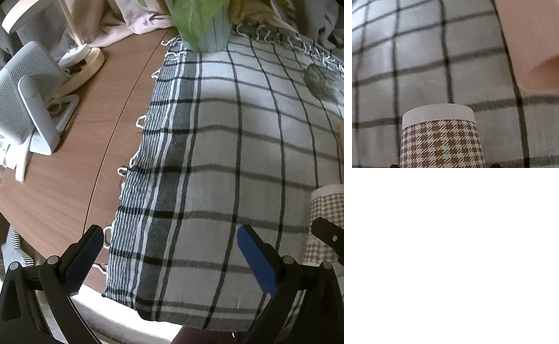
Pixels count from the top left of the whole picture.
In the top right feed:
1. Estimate the distance from the camera to point (519,157). No need to be exact. Reply in plain English.
Somewhere near 13 cm.
2. Could you estimate how far the plaid cloth at (555,154) is from the camera? No need to be exact. Reply in plain English.
12 cm, roughly.
3. what is distance of point (448,125) to the camera
No need to be exact. Reply in plain English.
I'd estimate 10 cm.
4. Which one is less deep in the scene, point (357,24) or point (430,85)? Reply in plain English.
The closer one is point (430,85).
5. How far does point (443,23) lie from the point of view of this shot? No need to be exact. Reply in plain English.
It's roughly 19 cm from the lens.
6. Which of these is closer to the viewer: point (475,100) or point (447,46)? Reply in plain English.
Point (475,100) is closer to the camera.
7. What distance is there between point (475,100) and the plaid cloth at (555,154)? No need to be exact. Reply in plain English.
That's roughly 9 cm.
8. How far is it from point (447,46) over to point (357,24)? No need to be exact. Reply in plain English.
Just about 18 cm.
